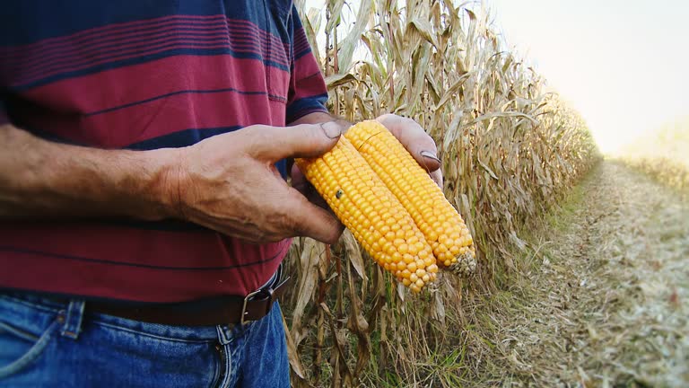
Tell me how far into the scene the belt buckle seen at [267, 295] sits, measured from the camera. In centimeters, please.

Along the camera's viewing axis, the belt buckle seen at [267, 295] is 44.7 cm out.

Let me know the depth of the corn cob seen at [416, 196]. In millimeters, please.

Looking through the camera, the corn cob seen at [416, 196] is about 413 mm away.

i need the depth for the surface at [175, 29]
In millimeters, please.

The surface at [175, 29] lies at roughly 367 mm from the camera.

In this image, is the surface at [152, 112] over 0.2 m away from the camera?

yep

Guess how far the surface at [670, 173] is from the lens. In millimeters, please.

The surface at [670, 173] lies at roughly 174 mm from the camera.

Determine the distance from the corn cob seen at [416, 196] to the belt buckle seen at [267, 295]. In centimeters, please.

As the crow flies, the corn cob seen at [416, 196] to the belt buckle seen at [267, 295] is 17.7 cm.

